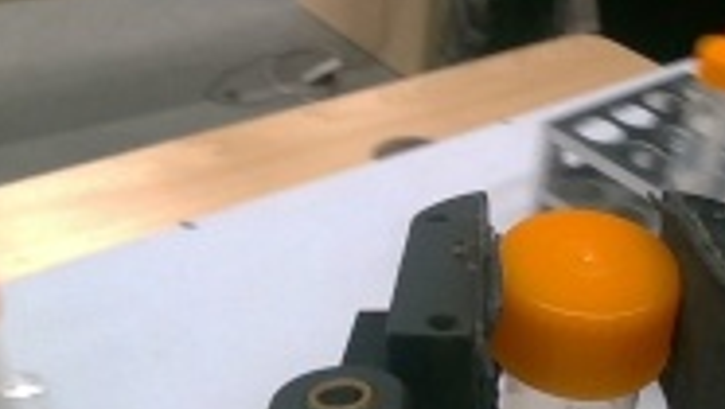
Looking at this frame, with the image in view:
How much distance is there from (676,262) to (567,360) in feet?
0.063

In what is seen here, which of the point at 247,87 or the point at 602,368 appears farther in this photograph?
the point at 247,87

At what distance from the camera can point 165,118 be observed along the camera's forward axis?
1.891 meters

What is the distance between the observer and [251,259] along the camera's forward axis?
383mm

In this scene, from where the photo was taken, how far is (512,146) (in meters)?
0.478

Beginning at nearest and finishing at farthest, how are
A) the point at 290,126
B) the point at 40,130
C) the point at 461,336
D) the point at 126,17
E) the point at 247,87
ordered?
the point at 461,336, the point at 290,126, the point at 40,130, the point at 247,87, the point at 126,17

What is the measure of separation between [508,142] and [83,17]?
202.3 cm

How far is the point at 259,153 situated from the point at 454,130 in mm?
121

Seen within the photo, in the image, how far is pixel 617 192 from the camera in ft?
1.183

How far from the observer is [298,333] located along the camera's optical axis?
0.345 meters

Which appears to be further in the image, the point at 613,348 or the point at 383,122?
the point at 383,122

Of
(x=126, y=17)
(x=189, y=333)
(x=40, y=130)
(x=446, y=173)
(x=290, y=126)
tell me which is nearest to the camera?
(x=189, y=333)

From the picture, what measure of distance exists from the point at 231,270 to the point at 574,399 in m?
0.293

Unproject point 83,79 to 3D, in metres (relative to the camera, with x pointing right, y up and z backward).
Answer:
(-0.610, 0.275, -2.016)

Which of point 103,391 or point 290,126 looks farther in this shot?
point 290,126

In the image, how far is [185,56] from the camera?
2.154 meters

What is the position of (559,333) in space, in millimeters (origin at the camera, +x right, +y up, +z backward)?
(22, -14, -91)

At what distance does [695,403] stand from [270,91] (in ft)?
6.468

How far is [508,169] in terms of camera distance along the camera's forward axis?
17.95 inches

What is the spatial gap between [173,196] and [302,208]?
0.079 metres

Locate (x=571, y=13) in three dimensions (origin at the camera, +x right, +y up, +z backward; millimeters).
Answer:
(397, 362, -1588)

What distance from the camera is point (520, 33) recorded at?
1.565 meters

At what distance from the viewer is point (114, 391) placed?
31.7cm
